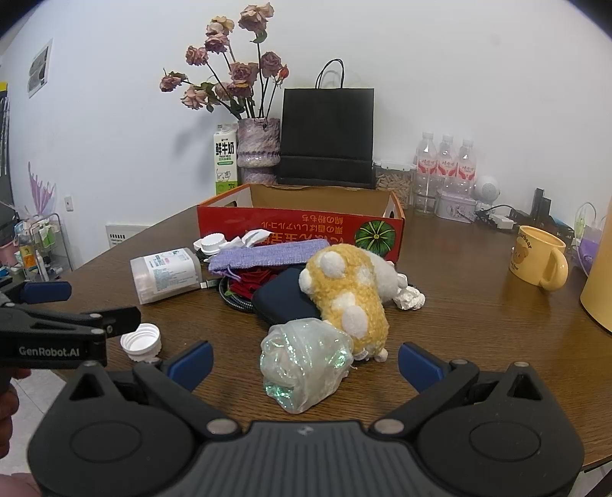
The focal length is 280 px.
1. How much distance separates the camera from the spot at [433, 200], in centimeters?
68.1
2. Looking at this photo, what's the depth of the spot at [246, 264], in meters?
0.301
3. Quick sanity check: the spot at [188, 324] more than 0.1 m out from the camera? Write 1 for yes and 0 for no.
1
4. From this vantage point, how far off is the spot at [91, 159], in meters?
1.024
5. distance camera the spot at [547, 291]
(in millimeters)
342
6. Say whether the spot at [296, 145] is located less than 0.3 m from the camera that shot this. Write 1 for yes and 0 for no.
0
